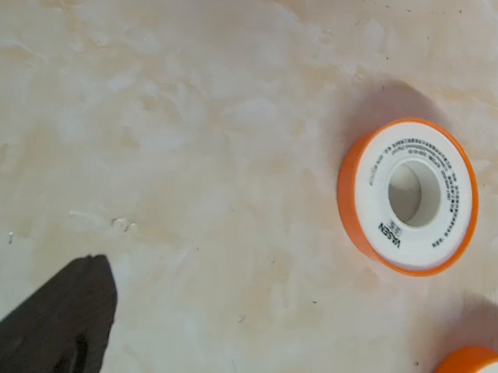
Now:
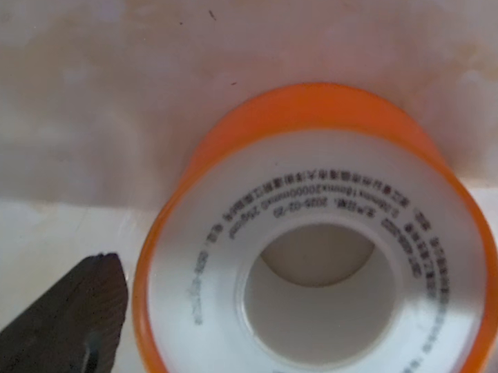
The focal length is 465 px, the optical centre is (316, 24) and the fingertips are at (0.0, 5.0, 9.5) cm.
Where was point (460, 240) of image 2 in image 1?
[465, 193]
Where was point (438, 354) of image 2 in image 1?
[449, 239]
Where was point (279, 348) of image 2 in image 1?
[394, 210]
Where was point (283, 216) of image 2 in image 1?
[413, 152]
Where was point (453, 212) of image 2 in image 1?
[465, 180]
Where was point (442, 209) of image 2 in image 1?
[462, 176]
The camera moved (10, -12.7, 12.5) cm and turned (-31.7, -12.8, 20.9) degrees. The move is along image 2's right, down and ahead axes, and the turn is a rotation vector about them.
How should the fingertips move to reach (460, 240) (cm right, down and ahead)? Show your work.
Match in image 1: (465, 193)
Lens distortion: small
Corrected for the turn = (465, 193) rotated by (31.7, 12.8, -20.9) degrees = (596, -156)
Disparity in y = -156 - 240 = -396 px
Pixels from centre = -156 - 24 = -180 px
Depth = (focal length * move down - pixels from centre * move ahead) / disparity = (465 * (-12.7) - (-180) * 12.5) / (-396) = (-5905.5 - (-2250)) / (-396) = -3655.5 / (-396) = 9.2 cm
Right of the camera ≈ 2.9 cm
Down from the camera ≈ 4.1 cm
From the fingertips = (right, down, depth) - fingertips = (2.9, 4.1, 9.2) - (0.0, 5.0, 9.5) = (2.9, -0.9, -0.3) cm
Between the fingers? maybe
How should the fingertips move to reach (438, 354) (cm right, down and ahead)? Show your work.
Match in image 1: (449, 239)
Lens distortion: small
Corrected for the turn = (449, 239) rotated by (31.7, 12.8, -20.9) degrees = (584, -103)
Disparity in y = -103 - 354 = -457 px
Pixels from centre = -103 - 24 = -127 px
Depth = (focal length * move down - pixels from centre * move ahead) / disparity = (465 * (-12.7) - (-127) * 12.5) / (-457) = (-5905.5 - (-1587.5)) / (-457) = -4318 / (-457) = 9.4 cm
Right of the camera ≈ 2.5 cm
Down from the camera ≈ 6.3 cm
From the fingertips = (right, down, depth) - fingertips = (2.5, 6.3, 9.4) - (0.0, 5.0, 9.5) = (2.5, 1.3, -0.1) cm
Between the fingers? maybe
